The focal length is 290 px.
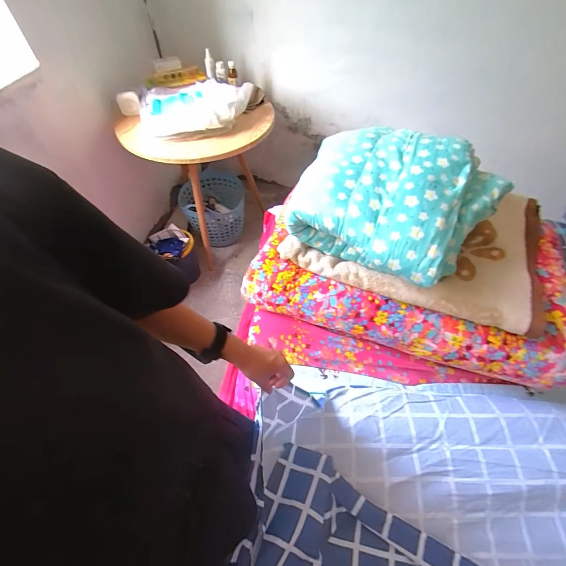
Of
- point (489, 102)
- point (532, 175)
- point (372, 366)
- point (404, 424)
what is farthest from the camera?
point (532, 175)

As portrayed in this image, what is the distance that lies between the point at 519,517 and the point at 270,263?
0.860 metres

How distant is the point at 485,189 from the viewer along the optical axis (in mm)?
684

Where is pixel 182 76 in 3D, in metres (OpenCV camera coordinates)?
(-0.445, -0.909, 1.276)

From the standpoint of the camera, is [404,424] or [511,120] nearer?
[404,424]

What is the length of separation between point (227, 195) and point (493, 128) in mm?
1534

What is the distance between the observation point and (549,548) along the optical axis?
0.642 metres

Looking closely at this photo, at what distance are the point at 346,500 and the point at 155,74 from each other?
1.662 meters

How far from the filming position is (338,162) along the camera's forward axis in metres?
0.725

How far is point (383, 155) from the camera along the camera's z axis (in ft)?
2.371

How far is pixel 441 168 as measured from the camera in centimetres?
65.9

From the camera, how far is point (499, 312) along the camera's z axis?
672 mm

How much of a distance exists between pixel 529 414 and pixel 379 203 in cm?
68.2

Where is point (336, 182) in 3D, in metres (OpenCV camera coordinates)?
(0.127, -0.238, 0.689)

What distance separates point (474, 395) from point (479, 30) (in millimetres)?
1504

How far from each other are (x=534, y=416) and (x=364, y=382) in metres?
0.428

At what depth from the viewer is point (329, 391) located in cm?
82.7

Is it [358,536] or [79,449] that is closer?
[79,449]

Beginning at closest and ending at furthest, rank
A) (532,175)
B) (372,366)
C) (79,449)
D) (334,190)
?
(79,449) → (334,190) → (372,366) → (532,175)

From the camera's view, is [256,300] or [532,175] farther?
[532,175]

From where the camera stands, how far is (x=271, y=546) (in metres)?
0.594

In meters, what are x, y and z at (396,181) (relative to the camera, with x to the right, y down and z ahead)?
(0.263, -0.237, 0.672)

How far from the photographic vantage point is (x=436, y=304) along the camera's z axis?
0.727m
